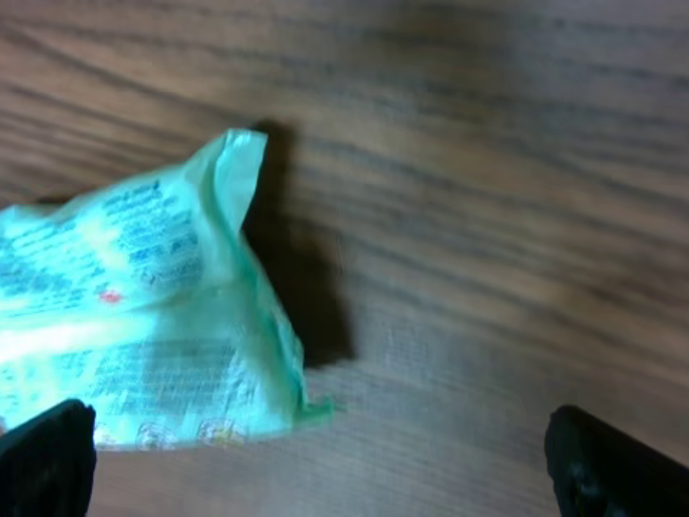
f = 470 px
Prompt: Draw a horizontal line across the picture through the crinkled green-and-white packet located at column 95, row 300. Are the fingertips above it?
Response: No

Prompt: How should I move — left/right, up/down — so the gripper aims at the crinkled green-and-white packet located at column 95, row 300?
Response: Left 0.058 m, then up 0.013 m

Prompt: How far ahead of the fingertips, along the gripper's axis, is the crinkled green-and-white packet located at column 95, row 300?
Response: ~0.027 m

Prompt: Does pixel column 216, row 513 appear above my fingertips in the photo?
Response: No

